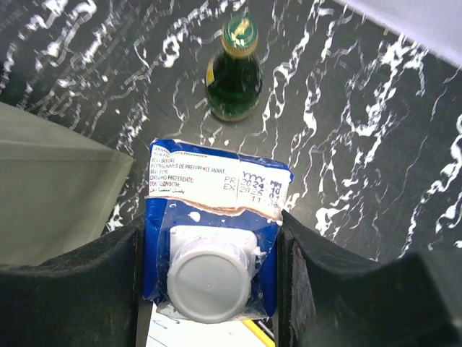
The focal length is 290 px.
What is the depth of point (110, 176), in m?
0.367
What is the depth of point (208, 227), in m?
0.106
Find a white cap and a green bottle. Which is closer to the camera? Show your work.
White cap: at (209, 272), depth: about 9.5 cm
Green bottle: at (233, 76), depth: about 26.2 cm
Compare the depths: 9.5 < 26.2
Closer: white cap
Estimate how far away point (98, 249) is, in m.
0.084
